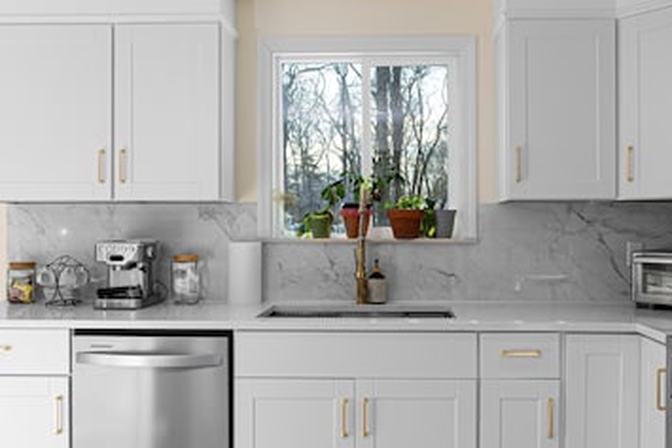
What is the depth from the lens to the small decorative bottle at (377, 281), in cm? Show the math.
Edge pixels: (377, 259), (376, 304)
Physical size across the view ≈ 20.3 cm
Apparent size = √((377 − 376)² + (304 − 259)²) = 45 px
Focal length ≈ 770 px
Distance from the camera = focal length × physical size / apparent size = 770 × 20.3 / 45 = 347.4 cm
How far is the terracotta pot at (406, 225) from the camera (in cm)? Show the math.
Edge pixels: (387, 214), (425, 214)
Physical size across the view ≈ 17.1 cm
Apparent size = 425 − 387 = 38 px
Distance from the camera = focal length × physical size / apparent size = 770 × 17.1 / 38 = 346.5 cm
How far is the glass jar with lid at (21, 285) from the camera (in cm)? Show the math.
Edge pixels: (21, 261), (21, 303)
Physical size across the view ≈ 19.0 cm
Apparent size = 303 − 261 = 42 px
Distance from the camera = focal length × physical size / apparent size = 770 × 19.0 / 42 = 348.3 cm
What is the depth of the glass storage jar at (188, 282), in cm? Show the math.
Edge pixels: (185, 253), (187, 303)
Physical size across the view ≈ 22.4 cm
Apparent size = √((187 − 185)² + (303 − 253)²) = 50 px
Distance from the camera = focal length × physical size / apparent size = 770 × 22.4 / 50 = 345.0 cm
